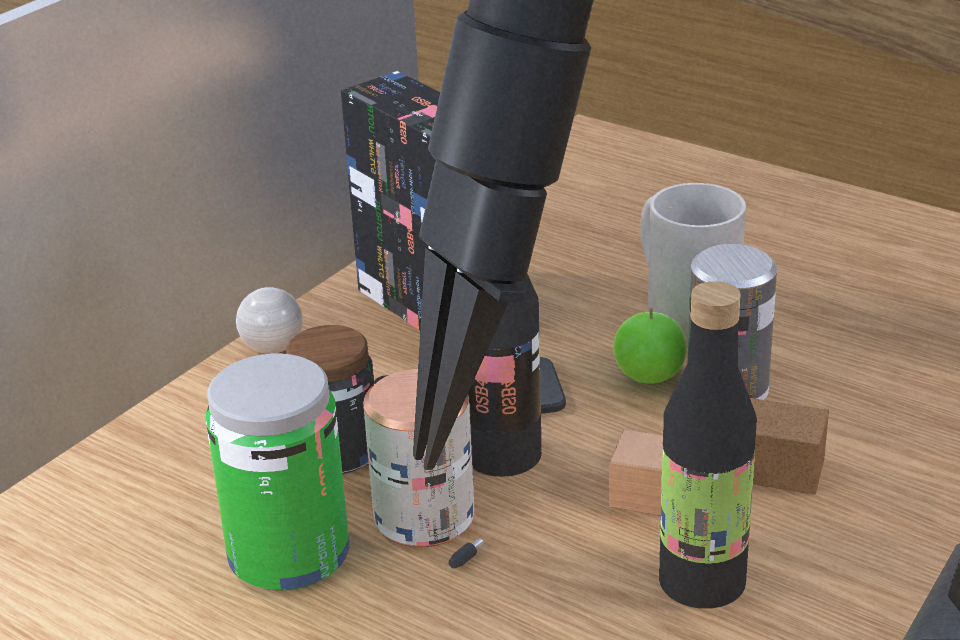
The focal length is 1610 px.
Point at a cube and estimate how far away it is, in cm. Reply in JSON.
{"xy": [636, 472], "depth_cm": 116.4}
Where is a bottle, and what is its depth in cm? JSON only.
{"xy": [708, 461], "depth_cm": 102.7}
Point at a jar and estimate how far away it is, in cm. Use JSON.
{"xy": [278, 471], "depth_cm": 106.3}
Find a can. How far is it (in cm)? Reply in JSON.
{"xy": [403, 480], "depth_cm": 112.3}
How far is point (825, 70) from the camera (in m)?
3.92
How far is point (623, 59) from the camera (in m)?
4.02
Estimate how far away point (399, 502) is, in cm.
113.5
